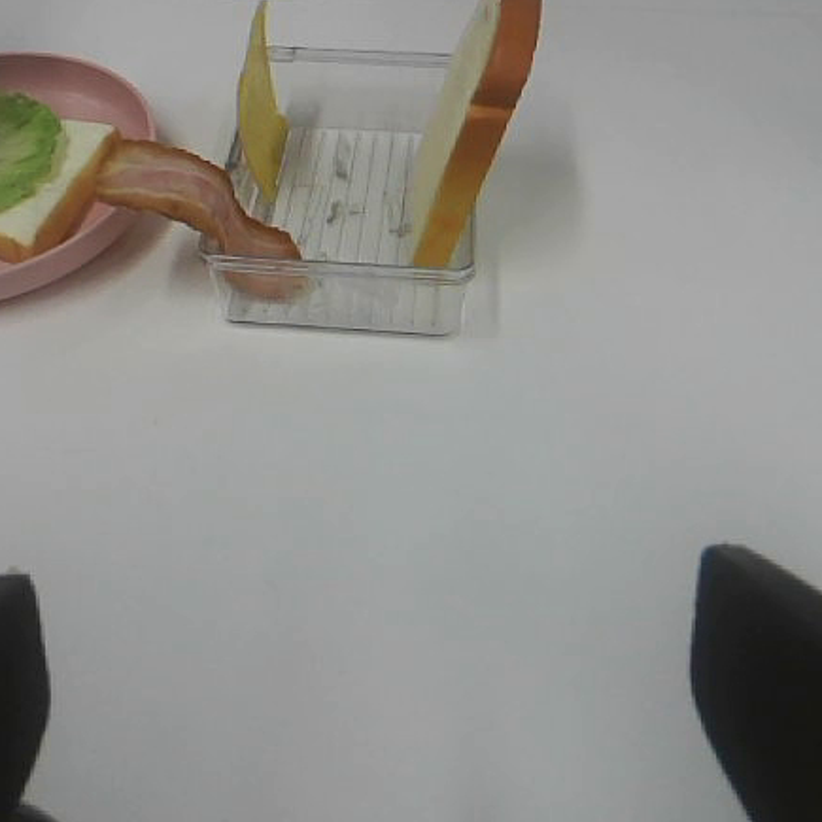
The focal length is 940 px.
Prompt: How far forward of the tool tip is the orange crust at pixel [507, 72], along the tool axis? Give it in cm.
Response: 32.2 centimetres

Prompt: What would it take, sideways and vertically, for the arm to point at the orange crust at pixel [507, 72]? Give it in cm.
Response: right: 7.2 centimetres; up: 5.0 centimetres

